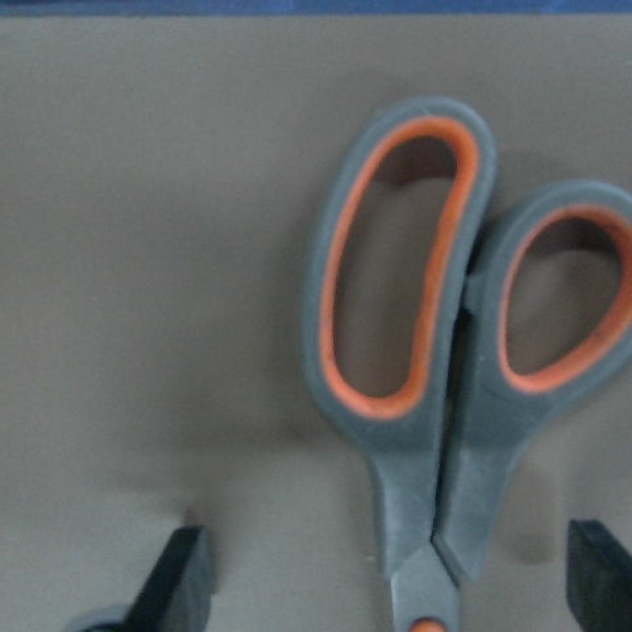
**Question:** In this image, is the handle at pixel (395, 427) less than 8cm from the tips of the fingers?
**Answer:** Yes.

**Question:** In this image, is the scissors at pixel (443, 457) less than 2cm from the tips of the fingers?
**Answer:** No.

